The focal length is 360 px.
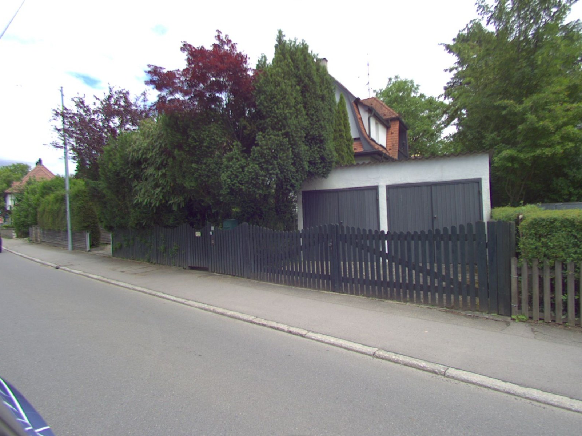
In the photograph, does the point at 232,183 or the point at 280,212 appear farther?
the point at 280,212

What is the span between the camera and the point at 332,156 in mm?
9947

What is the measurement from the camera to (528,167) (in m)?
10.8

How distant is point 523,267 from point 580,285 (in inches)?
24.9

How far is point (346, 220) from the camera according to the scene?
10516mm

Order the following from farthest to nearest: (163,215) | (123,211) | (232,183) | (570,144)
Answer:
1. (123,211)
2. (163,215)
3. (570,144)
4. (232,183)

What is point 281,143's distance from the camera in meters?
8.24

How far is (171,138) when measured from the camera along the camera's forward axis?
865 centimetres

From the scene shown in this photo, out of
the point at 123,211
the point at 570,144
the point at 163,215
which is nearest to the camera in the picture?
the point at 570,144

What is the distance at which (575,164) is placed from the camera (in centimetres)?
1083

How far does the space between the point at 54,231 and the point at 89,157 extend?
449 inches

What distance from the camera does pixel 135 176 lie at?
11.8m

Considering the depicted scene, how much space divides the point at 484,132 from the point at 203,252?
33.5 feet

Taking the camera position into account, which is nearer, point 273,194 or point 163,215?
point 273,194

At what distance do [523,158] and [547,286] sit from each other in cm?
644

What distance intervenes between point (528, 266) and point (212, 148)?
22.0 feet

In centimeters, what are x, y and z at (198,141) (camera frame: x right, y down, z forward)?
(-222, -181, 882)

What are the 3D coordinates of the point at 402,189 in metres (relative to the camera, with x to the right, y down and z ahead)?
(3.01, -0.76, 9.76)

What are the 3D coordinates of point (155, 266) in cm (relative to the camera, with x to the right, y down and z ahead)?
(-443, 154, 1202)

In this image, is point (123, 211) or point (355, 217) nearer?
point (355, 217)

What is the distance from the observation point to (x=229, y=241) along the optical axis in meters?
9.31

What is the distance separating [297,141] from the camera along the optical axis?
8.53 metres

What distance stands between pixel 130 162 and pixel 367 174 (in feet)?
24.0
